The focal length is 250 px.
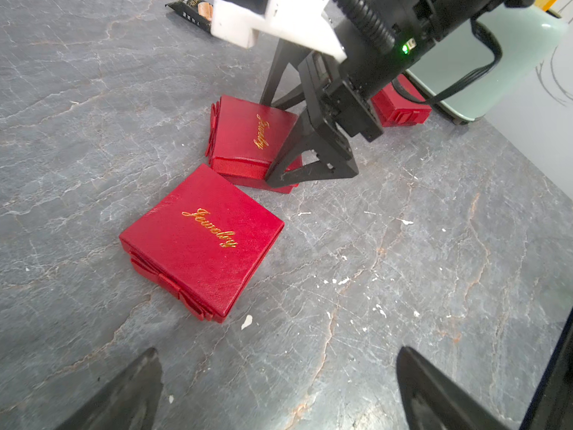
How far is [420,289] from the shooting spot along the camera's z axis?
26.6cm

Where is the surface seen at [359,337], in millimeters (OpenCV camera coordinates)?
(62, 98, 218)

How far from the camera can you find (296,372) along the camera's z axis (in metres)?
0.189

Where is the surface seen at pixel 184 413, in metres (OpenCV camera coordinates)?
(-0.064, 0.116, 0.156)

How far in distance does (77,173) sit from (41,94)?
0.319 ft

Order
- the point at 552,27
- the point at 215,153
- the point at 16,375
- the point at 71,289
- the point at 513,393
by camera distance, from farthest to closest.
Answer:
the point at 552,27 → the point at 513,393 → the point at 215,153 → the point at 71,289 → the point at 16,375

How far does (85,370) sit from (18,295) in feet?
0.210

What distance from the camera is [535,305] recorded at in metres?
0.312

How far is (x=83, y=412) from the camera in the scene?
0.207 ft

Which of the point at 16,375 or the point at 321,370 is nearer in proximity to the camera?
the point at 16,375

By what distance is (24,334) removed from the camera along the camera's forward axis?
14.8 cm

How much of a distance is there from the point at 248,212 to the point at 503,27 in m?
0.468

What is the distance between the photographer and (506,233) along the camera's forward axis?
367 mm

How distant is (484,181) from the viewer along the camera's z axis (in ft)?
1.370

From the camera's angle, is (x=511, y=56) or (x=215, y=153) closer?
(x=215, y=153)

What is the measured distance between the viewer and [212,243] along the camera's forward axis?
0.582 ft

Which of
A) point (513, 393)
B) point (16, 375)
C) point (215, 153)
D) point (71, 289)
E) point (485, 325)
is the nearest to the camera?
point (16, 375)

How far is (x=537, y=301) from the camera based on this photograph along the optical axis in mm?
316

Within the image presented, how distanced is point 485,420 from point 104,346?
19.4cm

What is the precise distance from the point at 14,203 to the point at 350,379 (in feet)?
0.928

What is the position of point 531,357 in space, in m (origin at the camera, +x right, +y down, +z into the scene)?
(0.253, 0.137, 0.270)

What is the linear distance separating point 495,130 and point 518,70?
0.155 metres

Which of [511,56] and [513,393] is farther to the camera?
[511,56]
